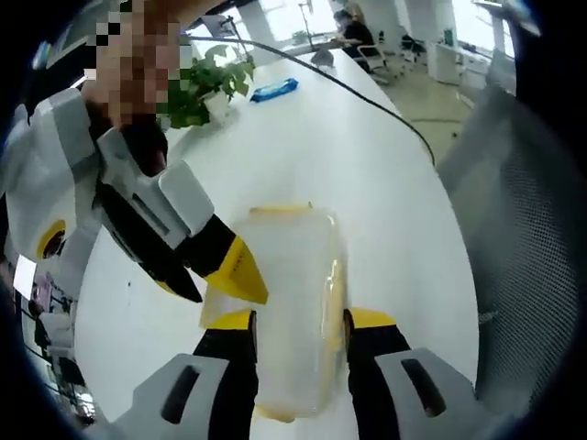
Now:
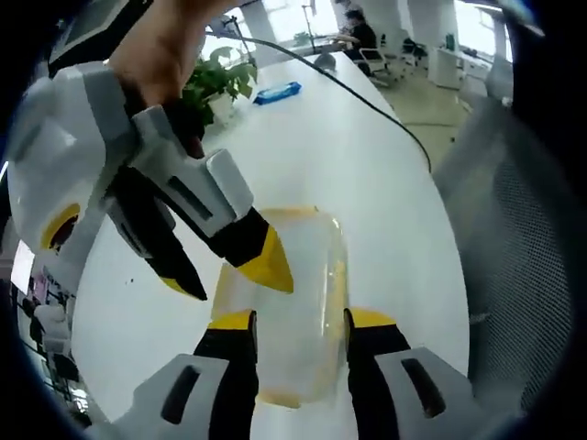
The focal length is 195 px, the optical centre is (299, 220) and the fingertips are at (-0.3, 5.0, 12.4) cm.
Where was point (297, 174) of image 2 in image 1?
[293, 171]
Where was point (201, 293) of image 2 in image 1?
[195, 295]
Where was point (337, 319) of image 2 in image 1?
[336, 321]
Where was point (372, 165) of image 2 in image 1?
[372, 160]
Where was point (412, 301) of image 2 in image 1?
[417, 302]
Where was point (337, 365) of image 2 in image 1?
[337, 368]
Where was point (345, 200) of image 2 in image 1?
[343, 197]
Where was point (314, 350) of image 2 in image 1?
[312, 355]
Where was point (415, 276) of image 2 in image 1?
[421, 275]
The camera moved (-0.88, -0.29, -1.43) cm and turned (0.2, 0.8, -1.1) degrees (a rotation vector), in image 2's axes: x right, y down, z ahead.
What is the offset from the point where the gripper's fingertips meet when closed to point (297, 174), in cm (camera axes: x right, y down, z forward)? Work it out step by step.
Same point in image 1: (293, 171)
Lens distortion: small
Without the rotation = (293, 171) rotated by (-0.2, -0.8, 1.1) degrees = (291, 172)
Disparity in x = 291 - 297 = -6 px, too small to triangulate
Estimated depth ≈ 33.8 cm
Right of the camera = (x - centre x) * depth / focal length = (297 - 299) * 33.8 / 195 = -0.3 cm
Down from the camera = (y - centre y) * depth / focal length = (174 - 220) * 33.8 / 195 = -8.0 cm
Offset = (right, down, depth) - fingertips = (-0.3, -8.0, 33.8) - (-0.3, 5.0, 12.4) = (0.0, -13.0, 21.4) cm
Between the fingers? no
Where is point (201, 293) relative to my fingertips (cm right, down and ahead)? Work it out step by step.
Same point in image 1: (195, 295)
Lens distortion: too large to triangulate
Estimated depth ≈ 14.5 cm
Right of the camera ≈ -8.5 cm
Down from the camera ≈ 6.4 cm
Offset = (right, down, depth) - fingertips = (-8.5, 6.4, 14.5) - (-0.3, 5.0, 12.4) = (-8.2, 1.4, 2.1) cm
Between the fingers? no
